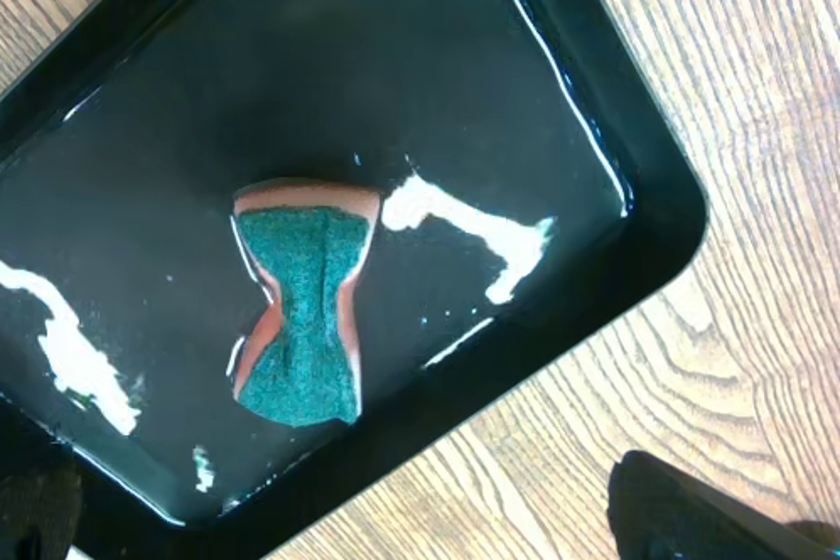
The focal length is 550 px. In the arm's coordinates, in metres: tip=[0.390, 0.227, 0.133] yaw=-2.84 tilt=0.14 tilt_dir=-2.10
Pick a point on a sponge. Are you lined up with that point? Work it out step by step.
Sponge: at (304, 220)
Where the gripper would land: (314, 273)
Error right in the picture ≈ -0.003 m
Error up in the picture ≈ 0.019 m
Picture right, in the arm's axes = (cos(yaw), sin(yaw)) = (cos(-2.84), sin(-2.84)) = (-0.955, -0.297)
Picture up, in the arm's axes = (-sin(yaw), cos(yaw)) = (0.297, -0.955)
Move = error right · picture right + error up · picture up = -0.003 · (-0.955, -0.297) + 0.019 · (0.297, -0.955) = (0.009, -0.017) m
New position = tip + move = (0.390, 0.227) + (0.009, -0.017) = (0.399, 0.210) m
Length of the move = √(0.009² + (-0.017)²) = 0.019 m
Lined up (within 0.02 m)? 0.019 < 0.02, so yes
